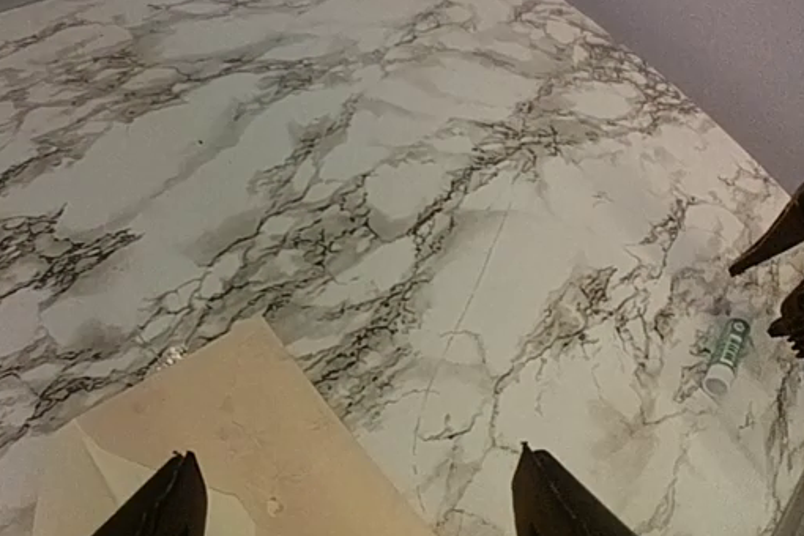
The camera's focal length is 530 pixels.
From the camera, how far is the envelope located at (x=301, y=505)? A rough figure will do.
216 mm.
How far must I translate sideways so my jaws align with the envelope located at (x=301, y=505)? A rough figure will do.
25 mm to the left.
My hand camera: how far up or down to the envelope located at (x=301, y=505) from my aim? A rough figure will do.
125 mm down.
